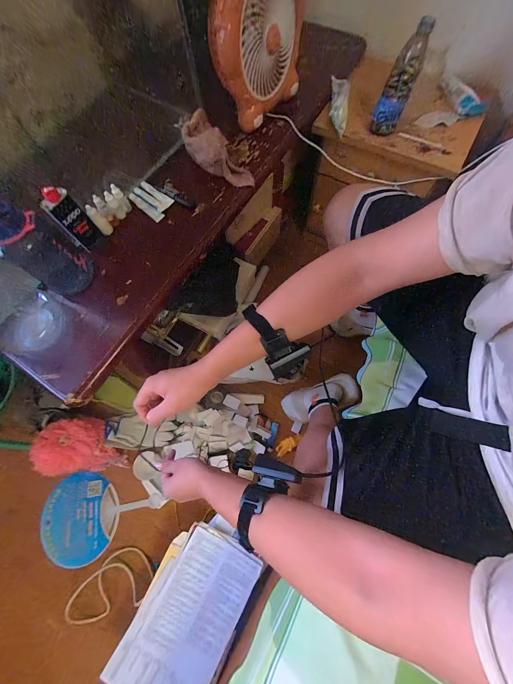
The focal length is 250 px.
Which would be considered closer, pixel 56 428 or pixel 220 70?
pixel 220 70

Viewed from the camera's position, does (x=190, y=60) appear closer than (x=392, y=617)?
No

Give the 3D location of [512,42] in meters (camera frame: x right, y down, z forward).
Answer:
(0.695, -0.813, 0.666)

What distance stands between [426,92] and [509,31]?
285 millimetres

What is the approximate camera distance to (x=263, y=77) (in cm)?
56.5

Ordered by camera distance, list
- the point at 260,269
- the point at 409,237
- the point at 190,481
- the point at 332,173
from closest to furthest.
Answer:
the point at 409,237 → the point at 190,481 → the point at 332,173 → the point at 260,269

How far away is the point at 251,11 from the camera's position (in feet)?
1.442

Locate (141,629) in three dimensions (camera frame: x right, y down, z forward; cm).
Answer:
(-29.2, 73.2, 62.5)

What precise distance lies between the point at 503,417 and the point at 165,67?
920 mm

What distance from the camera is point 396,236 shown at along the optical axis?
27.6cm

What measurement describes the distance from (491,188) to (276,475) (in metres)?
0.388

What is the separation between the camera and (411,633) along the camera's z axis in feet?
0.596

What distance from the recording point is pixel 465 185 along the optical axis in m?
0.215

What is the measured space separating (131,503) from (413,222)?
3.477ft

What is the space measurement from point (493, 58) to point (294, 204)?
2.078 feet

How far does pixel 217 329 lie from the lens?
870mm

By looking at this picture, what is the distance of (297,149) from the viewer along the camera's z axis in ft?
2.196

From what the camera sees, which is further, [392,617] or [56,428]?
[56,428]

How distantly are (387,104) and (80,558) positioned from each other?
1543mm

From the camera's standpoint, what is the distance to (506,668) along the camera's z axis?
5.57 inches

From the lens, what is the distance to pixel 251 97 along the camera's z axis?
55.9cm

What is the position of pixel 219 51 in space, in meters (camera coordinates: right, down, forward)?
(-0.072, -0.572, 0.483)

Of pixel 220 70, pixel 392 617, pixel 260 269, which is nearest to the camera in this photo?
pixel 392 617
